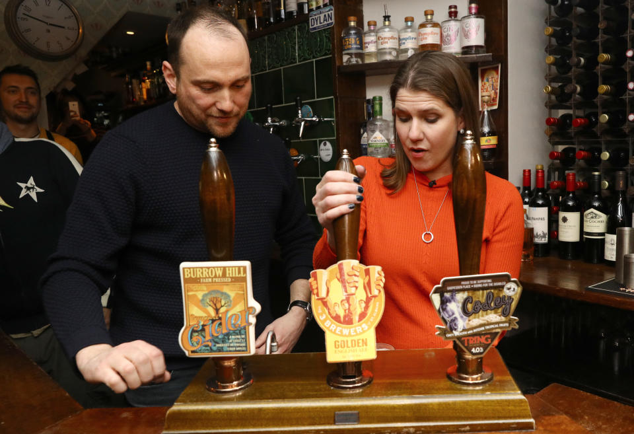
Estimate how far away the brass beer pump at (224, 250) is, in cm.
66.9
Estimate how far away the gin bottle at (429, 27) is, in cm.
230.7
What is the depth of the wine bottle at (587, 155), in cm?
238.3
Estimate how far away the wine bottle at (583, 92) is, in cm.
237.7
